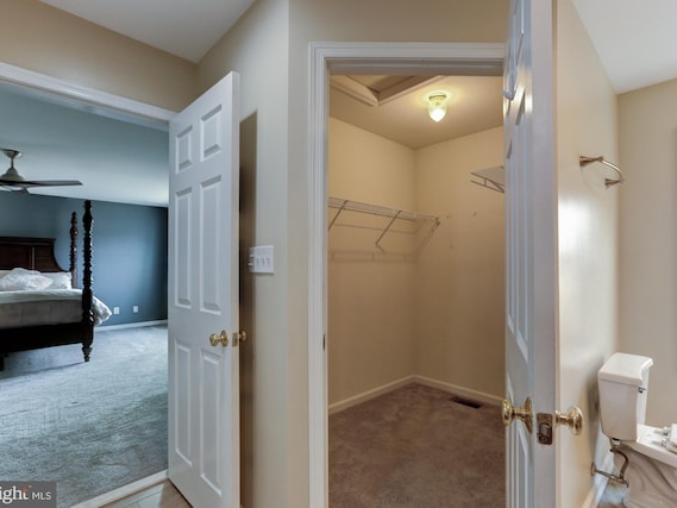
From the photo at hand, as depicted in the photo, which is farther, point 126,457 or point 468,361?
point 468,361

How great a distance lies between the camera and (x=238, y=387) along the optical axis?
4.89 ft

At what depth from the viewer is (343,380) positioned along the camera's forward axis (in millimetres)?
2933

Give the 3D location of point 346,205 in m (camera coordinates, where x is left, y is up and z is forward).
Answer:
(-0.08, 0.40, 2.82)

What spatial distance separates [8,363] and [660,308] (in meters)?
6.88

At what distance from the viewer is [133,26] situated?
181 cm

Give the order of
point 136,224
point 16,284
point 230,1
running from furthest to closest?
point 136,224
point 16,284
point 230,1

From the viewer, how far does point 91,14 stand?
5.70ft

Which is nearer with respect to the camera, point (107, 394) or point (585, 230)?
point (585, 230)

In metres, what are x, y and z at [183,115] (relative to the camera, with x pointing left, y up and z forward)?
(0.82, 0.73, 1.85)

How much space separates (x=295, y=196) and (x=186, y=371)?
115 centimetres

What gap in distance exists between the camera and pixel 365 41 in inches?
55.9

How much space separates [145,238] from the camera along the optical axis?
23.6ft

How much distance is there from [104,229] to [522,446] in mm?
7619

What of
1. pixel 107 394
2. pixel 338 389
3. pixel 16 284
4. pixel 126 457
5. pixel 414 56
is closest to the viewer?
pixel 414 56

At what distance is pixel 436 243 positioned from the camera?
3423 mm

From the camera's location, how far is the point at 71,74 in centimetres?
173

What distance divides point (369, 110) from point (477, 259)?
1.65m

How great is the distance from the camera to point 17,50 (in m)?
1.60

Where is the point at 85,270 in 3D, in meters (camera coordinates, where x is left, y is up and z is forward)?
(3.40, -0.22, 4.76)

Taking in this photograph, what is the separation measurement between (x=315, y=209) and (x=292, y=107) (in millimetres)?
432

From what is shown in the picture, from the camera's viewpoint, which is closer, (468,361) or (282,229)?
(282,229)

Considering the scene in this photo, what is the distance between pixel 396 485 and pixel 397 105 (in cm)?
257
